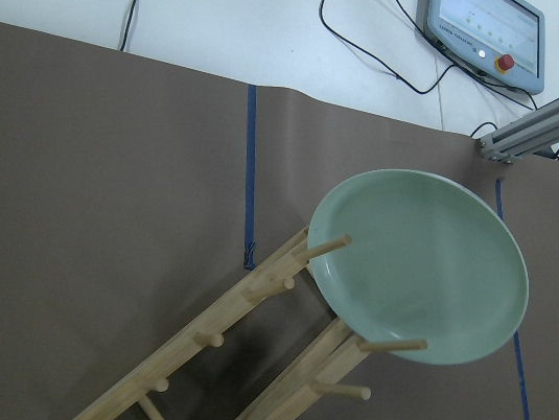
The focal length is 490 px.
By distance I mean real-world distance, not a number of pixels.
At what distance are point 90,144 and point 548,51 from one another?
3.333 ft

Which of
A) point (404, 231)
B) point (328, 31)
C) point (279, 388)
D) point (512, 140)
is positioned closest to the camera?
point (404, 231)

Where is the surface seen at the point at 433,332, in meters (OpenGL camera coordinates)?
(0.138, -0.110, -0.435)

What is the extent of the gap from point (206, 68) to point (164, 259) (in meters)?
0.319

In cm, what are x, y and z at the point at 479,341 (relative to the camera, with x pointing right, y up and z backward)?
(16.9, -11.1, -40.8)

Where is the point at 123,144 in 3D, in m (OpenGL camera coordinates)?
(-0.157, 0.066, -0.492)

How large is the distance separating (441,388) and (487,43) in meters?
0.668

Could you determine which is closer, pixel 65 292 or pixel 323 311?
pixel 65 292

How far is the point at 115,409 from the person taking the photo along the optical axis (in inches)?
15.74

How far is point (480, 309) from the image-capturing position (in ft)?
1.343

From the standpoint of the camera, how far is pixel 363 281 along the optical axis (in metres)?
0.453

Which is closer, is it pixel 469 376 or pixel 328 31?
pixel 469 376

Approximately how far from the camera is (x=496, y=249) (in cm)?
38.4

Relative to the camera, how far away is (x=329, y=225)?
0.431 meters

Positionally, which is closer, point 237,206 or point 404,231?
point 404,231

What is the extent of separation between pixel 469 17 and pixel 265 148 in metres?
0.602

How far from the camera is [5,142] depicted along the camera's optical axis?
444 mm

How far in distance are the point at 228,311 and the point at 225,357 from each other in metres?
0.076

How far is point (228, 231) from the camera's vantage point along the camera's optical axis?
51.7 cm

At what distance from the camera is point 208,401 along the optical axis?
0.462 metres

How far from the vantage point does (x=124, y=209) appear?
1.559 feet

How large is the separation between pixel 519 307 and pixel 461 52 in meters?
0.635

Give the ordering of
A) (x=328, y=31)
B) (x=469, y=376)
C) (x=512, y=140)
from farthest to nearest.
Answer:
(x=328, y=31)
(x=512, y=140)
(x=469, y=376)
